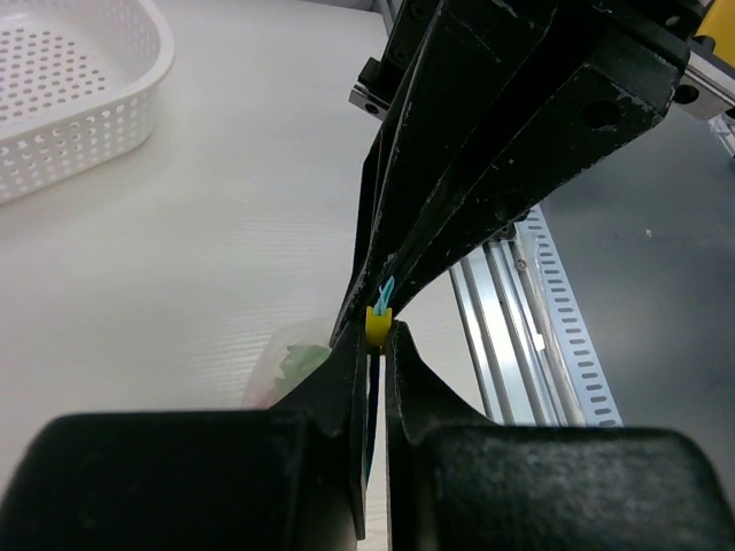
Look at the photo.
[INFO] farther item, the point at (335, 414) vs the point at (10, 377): point at (10, 377)
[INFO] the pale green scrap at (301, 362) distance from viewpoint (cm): 34
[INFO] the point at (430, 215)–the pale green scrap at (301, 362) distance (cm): 24
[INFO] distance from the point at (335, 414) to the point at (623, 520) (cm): 5
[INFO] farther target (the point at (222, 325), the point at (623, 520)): point at (222, 325)
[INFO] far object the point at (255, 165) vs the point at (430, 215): point at (255, 165)
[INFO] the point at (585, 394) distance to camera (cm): 41
